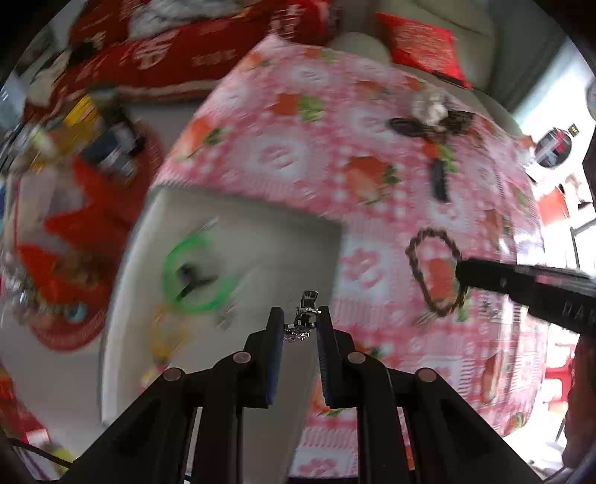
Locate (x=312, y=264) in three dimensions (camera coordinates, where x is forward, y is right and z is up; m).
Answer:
(0.237, 0.012, -0.010)

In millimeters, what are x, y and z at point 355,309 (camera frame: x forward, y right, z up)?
(233, 57, -58)

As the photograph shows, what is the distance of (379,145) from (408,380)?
0.329m

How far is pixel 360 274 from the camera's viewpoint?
0.244 metres

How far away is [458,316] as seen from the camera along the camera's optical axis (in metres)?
0.240

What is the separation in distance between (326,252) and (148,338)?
215mm

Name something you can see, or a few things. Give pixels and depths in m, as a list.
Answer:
- white tray (122, 336): 0.187 m
- silver hair clip (305, 317): 0.124 m

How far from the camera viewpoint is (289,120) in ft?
0.999

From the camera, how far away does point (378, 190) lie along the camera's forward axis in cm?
28.0

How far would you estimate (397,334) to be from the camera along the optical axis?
8.99 inches

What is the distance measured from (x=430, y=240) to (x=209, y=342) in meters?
0.287

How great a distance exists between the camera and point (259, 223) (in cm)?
24.3

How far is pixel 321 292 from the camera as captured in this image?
0.229 metres

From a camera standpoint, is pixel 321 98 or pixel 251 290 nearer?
pixel 251 290

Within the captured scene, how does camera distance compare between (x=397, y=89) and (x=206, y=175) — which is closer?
(x=206, y=175)

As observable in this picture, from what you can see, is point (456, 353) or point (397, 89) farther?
point (397, 89)

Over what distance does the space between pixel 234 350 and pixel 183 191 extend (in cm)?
17.4

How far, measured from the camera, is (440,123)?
34.5 centimetres
